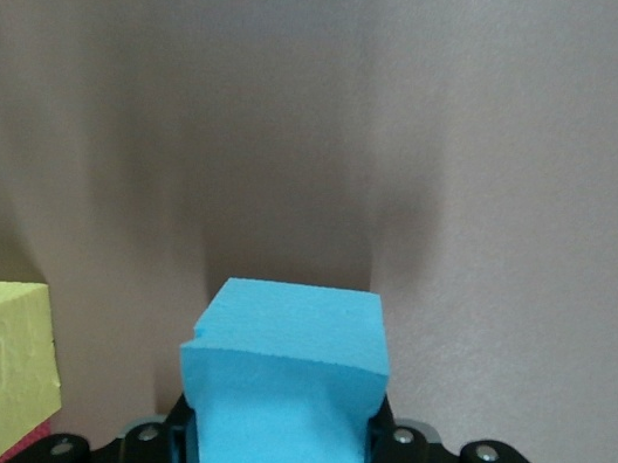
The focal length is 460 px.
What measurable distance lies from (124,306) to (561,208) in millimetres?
189

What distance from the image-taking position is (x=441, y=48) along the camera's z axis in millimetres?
170

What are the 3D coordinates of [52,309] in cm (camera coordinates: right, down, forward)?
(-12.0, 3.6, 21.1)

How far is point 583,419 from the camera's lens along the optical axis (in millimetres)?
186

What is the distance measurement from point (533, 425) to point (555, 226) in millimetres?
86

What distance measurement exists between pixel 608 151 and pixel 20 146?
24.1 centimetres

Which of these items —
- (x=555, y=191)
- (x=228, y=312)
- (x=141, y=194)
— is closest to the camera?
(x=228, y=312)

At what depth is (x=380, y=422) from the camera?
125mm

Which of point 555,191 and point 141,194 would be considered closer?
point 555,191

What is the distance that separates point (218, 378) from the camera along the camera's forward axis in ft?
0.409

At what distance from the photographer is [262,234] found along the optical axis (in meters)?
0.191

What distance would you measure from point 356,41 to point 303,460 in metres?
0.146

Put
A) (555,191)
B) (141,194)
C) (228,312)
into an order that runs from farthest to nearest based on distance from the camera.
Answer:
(141,194) > (555,191) > (228,312)

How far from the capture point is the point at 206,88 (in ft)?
0.604

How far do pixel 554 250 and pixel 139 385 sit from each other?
19.1 centimetres

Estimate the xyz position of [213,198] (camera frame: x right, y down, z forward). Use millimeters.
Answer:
(-40, -14, 191)

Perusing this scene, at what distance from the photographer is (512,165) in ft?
0.569

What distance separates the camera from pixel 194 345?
0.125 m

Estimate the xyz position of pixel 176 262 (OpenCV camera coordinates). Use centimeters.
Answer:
(-5.8, 1.4, 19.9)

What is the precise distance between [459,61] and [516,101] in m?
0.026

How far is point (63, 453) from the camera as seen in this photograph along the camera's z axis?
0.345 ft

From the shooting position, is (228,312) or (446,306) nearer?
(228,312)

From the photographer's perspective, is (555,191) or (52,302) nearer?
(555,191)
